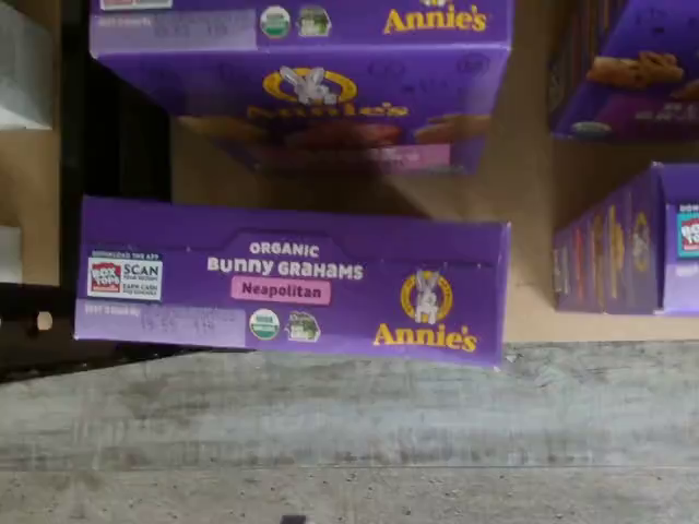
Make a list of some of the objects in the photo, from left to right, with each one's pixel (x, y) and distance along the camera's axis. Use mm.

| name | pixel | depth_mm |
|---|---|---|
| white box | [11, 270] | 423 |
| white box | [26, 85] | 407 |
| purple cracker box | [151, 272] | 210 |
| purple cracker box | [407, 84] | 237 |
| purple cracker box | [623, 70] | 286 |
| purple cracker box | [636, 251] | 217 |

